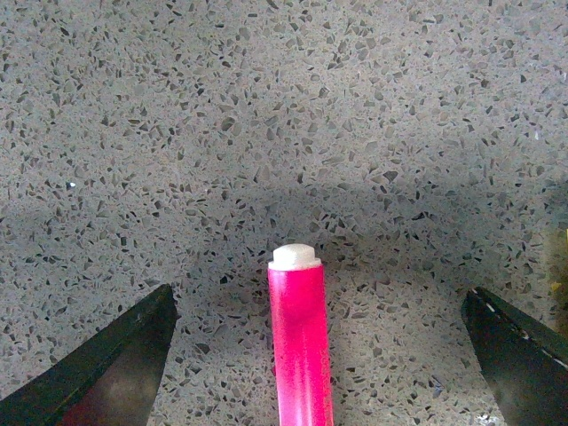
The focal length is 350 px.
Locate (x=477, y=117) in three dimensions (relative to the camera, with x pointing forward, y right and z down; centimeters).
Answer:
(10.3, 5.7, -2.9)

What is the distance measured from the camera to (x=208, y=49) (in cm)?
11.0

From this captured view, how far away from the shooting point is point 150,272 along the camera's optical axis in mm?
110

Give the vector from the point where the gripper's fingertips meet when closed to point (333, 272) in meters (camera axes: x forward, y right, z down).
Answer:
(0.006, 0.007, -0.006)

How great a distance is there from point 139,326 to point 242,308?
0.035 meters

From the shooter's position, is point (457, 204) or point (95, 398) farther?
point (457, 204)

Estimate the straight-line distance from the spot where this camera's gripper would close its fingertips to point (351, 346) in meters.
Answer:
0.021

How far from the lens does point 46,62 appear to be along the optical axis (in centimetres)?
11.5

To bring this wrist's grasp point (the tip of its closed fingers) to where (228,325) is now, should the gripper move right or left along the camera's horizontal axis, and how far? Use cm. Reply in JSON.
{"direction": "left", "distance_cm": 2.5}

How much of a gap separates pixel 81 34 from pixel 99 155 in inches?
1.60

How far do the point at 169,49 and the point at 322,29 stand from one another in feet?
0.158

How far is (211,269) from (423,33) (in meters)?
0.096

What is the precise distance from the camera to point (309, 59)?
0.353 ft

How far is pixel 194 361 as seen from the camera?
109 mm

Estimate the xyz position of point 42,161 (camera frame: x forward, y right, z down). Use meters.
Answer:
(0.114, -0.079, -0.018)

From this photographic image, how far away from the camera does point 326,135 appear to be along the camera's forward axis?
0.107 metres

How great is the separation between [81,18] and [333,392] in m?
0.143

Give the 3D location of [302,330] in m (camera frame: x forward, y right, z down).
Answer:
(0.094, 0.005, 0.030)

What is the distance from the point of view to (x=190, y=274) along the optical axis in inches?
4.30

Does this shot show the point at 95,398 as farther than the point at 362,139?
No

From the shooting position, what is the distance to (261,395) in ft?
0.353

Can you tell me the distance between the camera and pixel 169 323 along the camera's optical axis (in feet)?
0.320

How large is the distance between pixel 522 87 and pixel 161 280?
0.123 m

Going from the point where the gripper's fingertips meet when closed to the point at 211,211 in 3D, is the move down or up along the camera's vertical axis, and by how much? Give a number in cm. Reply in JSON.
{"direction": "up", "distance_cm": 2.4}

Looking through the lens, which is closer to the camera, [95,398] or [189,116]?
[95,398]
